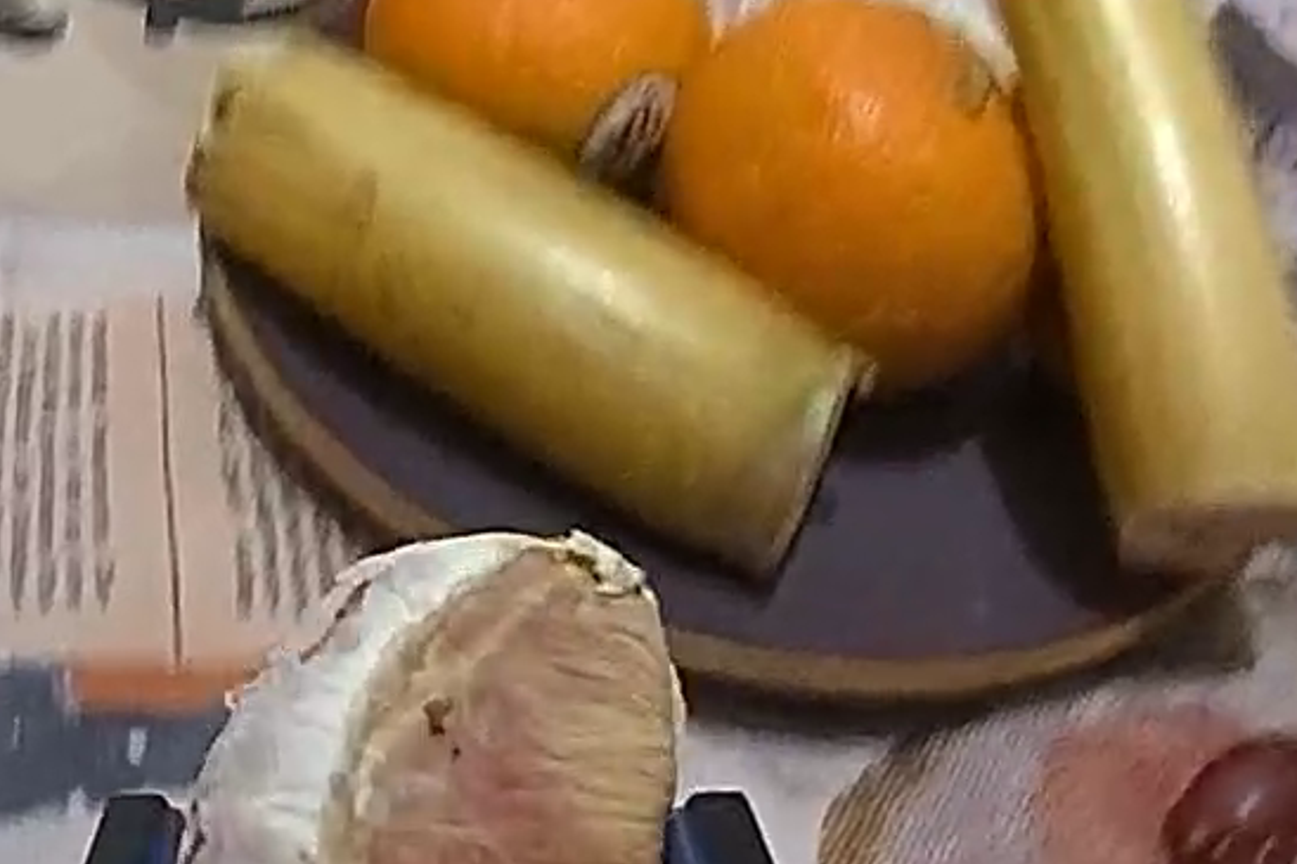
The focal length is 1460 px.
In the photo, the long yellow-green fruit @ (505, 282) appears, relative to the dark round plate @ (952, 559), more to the left.
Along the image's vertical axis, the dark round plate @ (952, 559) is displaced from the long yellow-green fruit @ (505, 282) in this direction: down.
